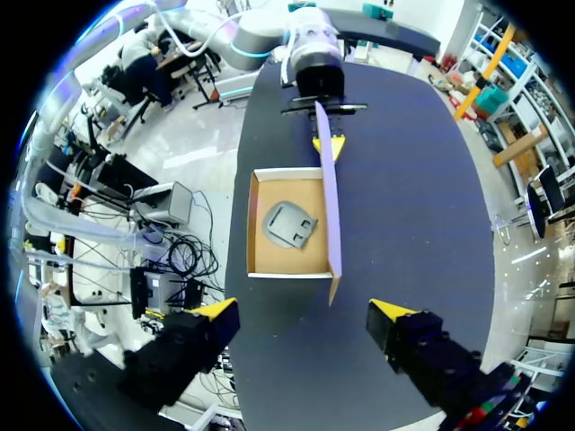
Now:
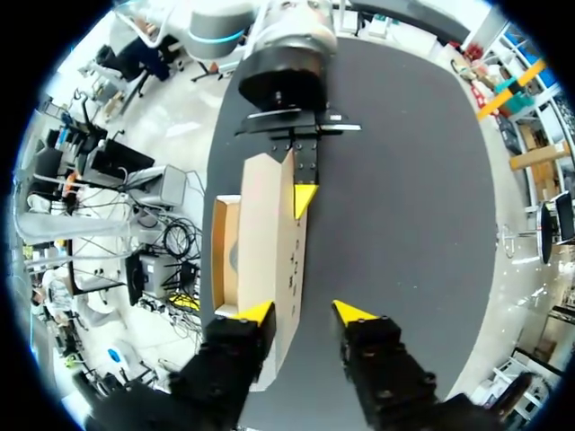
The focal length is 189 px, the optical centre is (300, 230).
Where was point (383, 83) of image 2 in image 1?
[372, 94]
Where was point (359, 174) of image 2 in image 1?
[365, 157]
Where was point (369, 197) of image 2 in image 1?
[375, 173]
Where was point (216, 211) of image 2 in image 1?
[252, 184]
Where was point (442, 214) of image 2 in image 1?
[434, 183]
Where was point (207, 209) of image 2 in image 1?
[239, 189]
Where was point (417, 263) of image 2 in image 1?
[423, 222]
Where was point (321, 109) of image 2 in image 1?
[342, 97]
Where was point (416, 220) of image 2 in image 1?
[415, 188]
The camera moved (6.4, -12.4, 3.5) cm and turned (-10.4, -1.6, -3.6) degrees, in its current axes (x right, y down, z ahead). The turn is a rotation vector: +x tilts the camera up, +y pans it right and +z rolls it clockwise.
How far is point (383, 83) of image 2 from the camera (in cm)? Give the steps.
Match in image 1: (372, 94)
Lens distortion: too large to triangulate
Depth ≈ 31.6 cm
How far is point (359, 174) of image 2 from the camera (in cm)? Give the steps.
Match in image 1: (365, 157)
Lens distortion: too large to triangulate
Depth ≈ 31.2 cm
